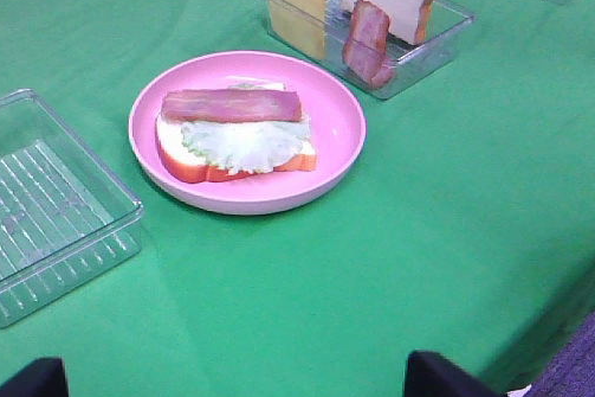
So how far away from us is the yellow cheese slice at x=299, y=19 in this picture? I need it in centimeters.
61.6
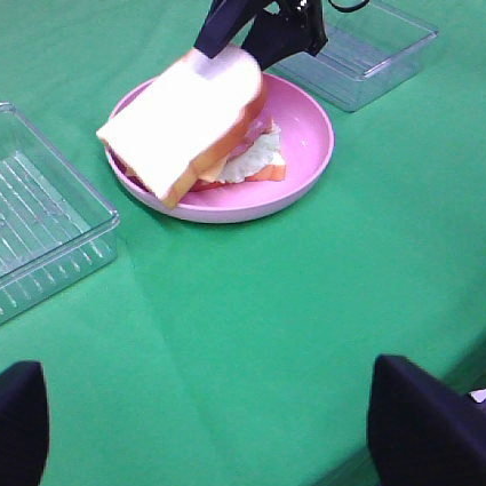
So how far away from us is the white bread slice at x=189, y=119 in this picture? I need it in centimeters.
45.9
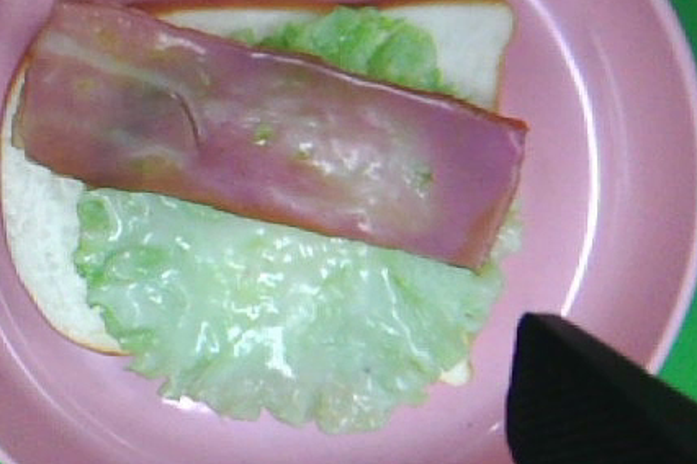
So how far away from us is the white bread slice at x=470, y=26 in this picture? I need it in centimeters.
20.5
